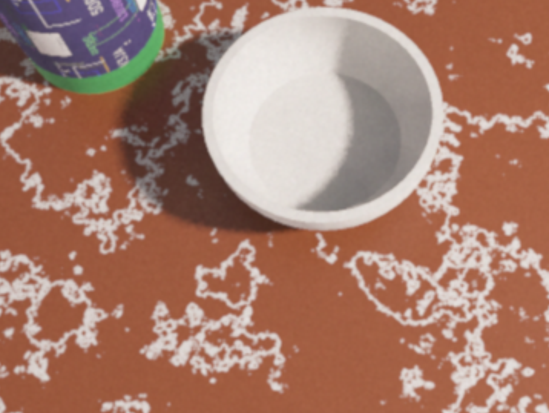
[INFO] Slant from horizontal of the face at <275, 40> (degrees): 81 deg
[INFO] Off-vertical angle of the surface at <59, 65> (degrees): 0 deg
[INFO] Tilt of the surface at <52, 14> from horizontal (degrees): 90 deg
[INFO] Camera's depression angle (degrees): 69 deg
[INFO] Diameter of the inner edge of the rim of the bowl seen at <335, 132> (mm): 95 mm
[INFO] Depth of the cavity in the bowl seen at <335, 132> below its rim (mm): 30 mm
